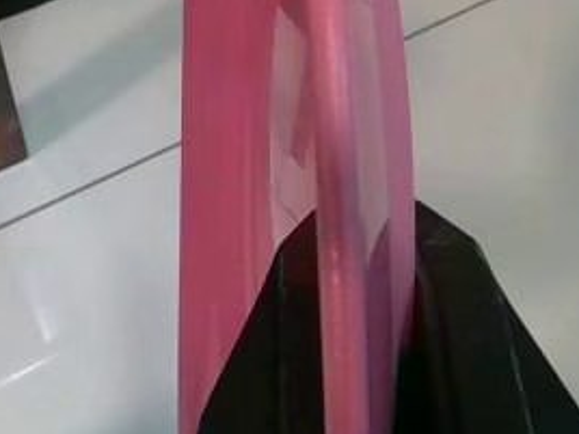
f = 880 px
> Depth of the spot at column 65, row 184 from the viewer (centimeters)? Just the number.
74.4
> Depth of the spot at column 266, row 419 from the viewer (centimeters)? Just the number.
7.1
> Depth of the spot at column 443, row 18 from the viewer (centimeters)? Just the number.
86.8
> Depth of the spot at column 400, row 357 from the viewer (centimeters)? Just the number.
8.3
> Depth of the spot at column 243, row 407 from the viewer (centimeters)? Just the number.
7.3
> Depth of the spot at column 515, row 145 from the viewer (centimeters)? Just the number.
83.2
